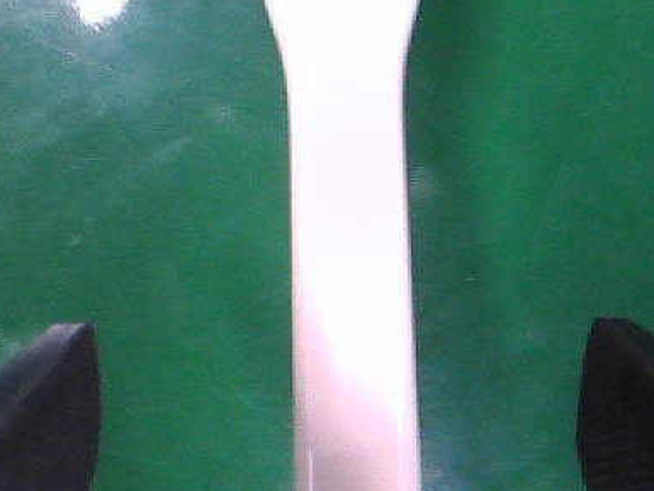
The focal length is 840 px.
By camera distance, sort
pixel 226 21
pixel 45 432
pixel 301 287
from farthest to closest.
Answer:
1. pixel 226 21
2. pixel 301 287
3. pixel 45 432

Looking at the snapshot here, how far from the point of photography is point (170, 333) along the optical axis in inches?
9.55

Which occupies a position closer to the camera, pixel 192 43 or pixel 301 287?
pixel 301 287

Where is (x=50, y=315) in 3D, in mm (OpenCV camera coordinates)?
(-77, 19, 240)

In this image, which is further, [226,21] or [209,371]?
[209,371]

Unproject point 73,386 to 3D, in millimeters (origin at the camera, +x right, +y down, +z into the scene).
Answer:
(-32, 18, 109)

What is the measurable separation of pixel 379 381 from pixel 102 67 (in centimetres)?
11.6

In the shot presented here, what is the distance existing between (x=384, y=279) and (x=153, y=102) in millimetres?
93

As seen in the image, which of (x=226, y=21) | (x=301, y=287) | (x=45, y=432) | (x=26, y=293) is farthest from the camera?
(x=26, y=293)

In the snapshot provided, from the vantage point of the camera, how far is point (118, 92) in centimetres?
22.3

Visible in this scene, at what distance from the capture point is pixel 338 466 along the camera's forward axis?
0.536ft

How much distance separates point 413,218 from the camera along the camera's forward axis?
233 millimetres

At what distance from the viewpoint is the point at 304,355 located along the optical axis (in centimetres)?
16.7

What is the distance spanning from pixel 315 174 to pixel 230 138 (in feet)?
0.22

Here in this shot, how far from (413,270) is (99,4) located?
0.11m

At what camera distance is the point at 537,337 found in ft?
0.80

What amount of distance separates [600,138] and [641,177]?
16mm

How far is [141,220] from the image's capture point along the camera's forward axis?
0.23 metres

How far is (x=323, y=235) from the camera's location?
0.17 meters

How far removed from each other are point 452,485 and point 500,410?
1.07 inches

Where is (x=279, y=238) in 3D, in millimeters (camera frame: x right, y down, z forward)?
(-13, -2, 235)

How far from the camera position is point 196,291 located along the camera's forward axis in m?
0.24
